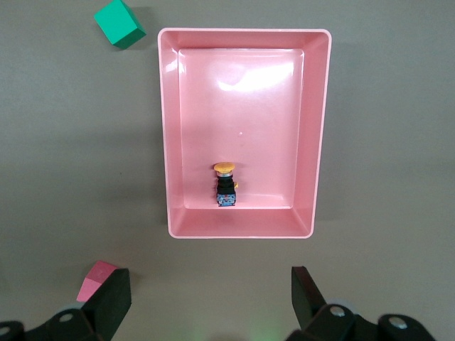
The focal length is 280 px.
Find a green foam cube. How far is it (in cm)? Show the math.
Position in the image: (120, 22)
Opposite edges: (104, 34), (134, 14)
Span in the image = sqrt((134 - 104)^2 + (34 - 14)^2) = 36 px
Actual span ≈ 5.5 cm
Depth = focal length * actual span / span in the image = 280 * 5.5 / 36 = 42.8 cm
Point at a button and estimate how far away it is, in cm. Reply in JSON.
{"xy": [225, 184], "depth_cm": 51.1}
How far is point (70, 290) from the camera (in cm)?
60.7
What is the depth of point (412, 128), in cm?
51.4
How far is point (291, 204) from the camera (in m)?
0.555
